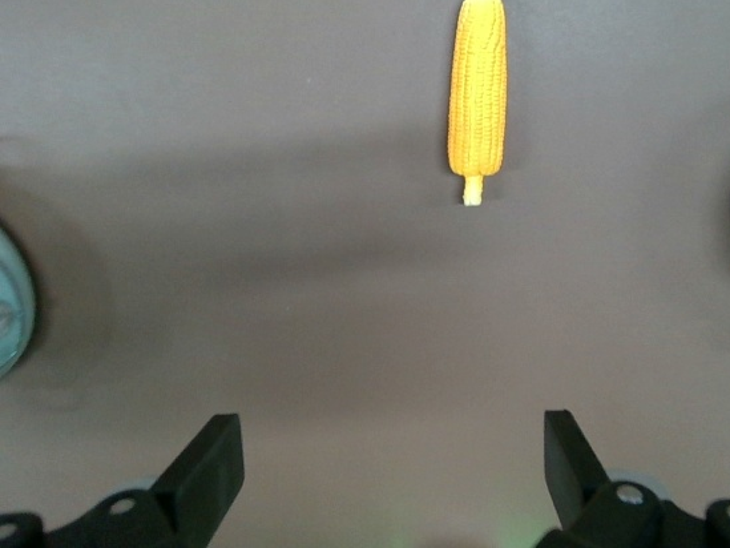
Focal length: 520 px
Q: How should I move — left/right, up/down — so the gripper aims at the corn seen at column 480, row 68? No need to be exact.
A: Move 0.06 meters right and 0.17 meters up to align with the corn seen at column 480, row 68.
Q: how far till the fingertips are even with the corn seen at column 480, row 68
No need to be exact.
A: Approximately 0.30 meters.
